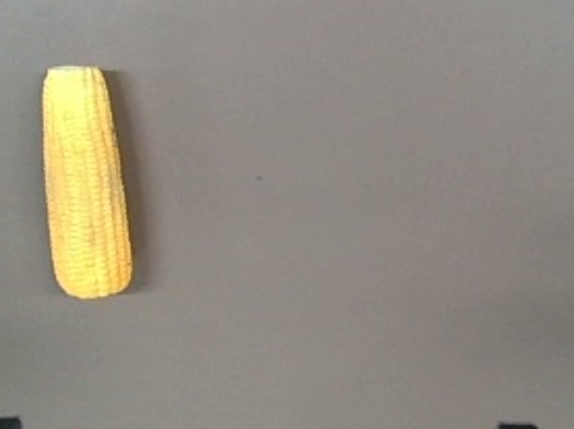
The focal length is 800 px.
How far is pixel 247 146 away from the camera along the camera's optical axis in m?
0.555

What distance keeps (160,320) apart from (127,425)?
8.6 centimetres

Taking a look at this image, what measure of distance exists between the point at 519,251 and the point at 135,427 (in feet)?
1.004

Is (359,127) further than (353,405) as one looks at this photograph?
No

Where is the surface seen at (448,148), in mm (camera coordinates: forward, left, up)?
(547, -111, 46)

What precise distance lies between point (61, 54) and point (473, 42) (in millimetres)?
281

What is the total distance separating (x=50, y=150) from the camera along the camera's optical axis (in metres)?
0.523

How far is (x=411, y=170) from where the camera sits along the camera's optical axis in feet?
1.811

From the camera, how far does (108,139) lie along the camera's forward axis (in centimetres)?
52.7

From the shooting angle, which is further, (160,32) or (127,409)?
(127,409)

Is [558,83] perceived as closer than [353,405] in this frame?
Yes

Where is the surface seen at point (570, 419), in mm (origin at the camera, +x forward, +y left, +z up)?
(586, -207, -148)

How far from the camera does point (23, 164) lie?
56.7 cm

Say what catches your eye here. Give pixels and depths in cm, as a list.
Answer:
- corn (85,181): 52.1 cm

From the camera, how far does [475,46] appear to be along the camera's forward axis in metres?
0.530

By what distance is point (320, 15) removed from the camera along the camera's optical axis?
0.532m

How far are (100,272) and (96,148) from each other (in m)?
0.082

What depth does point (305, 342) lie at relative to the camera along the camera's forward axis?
584mm
